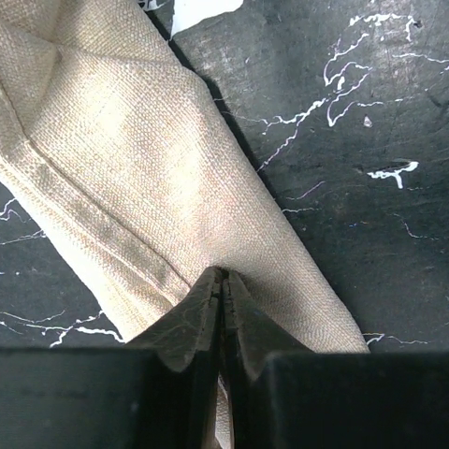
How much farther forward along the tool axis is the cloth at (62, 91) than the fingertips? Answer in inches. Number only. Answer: 1.5
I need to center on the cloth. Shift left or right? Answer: left
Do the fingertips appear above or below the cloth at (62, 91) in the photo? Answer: below
